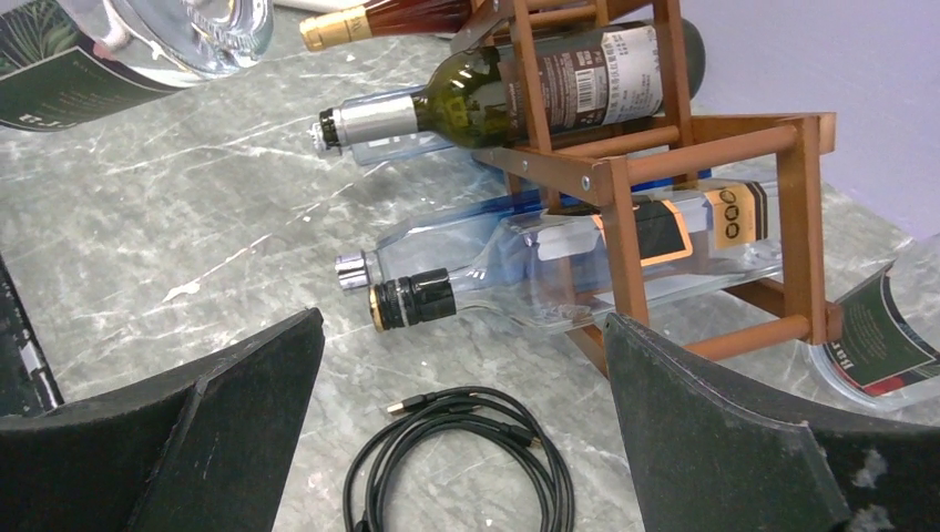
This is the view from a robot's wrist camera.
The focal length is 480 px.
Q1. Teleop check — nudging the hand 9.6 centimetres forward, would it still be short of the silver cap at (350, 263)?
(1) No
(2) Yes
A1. (2) Yes

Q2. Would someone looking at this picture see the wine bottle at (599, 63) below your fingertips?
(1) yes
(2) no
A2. (2) no

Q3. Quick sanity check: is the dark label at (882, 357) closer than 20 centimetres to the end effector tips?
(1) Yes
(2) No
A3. (2) No

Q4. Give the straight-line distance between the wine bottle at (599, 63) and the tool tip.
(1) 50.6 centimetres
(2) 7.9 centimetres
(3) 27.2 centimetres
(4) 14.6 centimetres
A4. (3) 27.2 centimetres

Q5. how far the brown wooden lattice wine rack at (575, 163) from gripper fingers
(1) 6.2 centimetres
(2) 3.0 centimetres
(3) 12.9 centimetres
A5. (3) 12.9 centimetres

